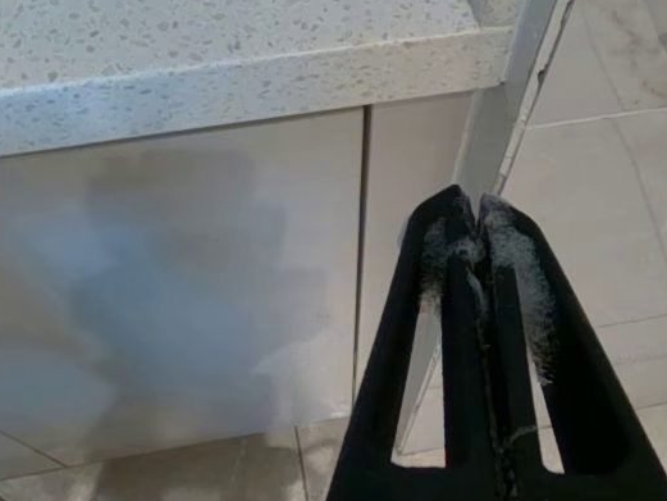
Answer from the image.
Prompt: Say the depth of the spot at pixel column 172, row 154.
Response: The distance between the lens and the spot at pixel column 172, row 154 is 0.370 m.

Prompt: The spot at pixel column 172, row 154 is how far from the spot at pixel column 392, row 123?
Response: Measured in 3D, the distance from the spot at pixel column 392, row 123 to the spot at pixel column 172, row 154 is 0.098 m.

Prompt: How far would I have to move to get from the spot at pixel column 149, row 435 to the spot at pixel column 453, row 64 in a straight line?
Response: The segment joining the spot at pixel column 149, row 435 and the spot at pixel column 453, row 64 has a length of 0.663 m.

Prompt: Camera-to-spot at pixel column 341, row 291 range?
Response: From where the picture was taken, the spot at pixel column 341, row 291 is about 0.578 m away.

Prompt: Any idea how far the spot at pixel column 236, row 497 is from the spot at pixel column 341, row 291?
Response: The distance separating the spot at pixel column 236, row 497 and the spot at pixel column 341, row 291 is roughly 0.480 m.

